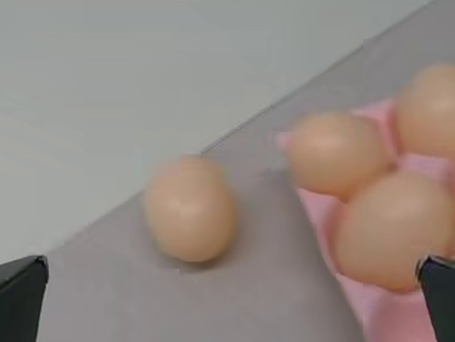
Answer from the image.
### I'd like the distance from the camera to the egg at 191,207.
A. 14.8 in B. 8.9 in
B. 8.9 in

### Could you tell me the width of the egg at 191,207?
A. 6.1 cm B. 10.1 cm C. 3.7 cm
C. 3.7 cm

